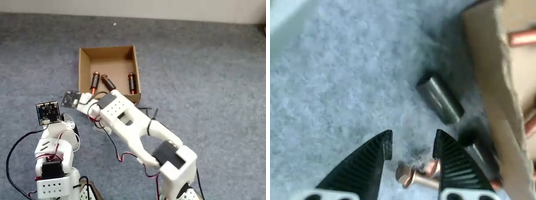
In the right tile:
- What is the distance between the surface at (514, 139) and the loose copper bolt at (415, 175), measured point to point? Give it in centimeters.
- 7.5 centimeters
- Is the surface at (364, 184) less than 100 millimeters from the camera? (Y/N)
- Y
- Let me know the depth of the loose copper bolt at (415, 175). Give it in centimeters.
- 14.1 centimeters
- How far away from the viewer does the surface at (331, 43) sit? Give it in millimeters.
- 123 millimeters
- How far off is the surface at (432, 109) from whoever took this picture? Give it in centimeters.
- 13.3 centimeters
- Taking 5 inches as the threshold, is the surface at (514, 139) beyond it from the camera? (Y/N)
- N
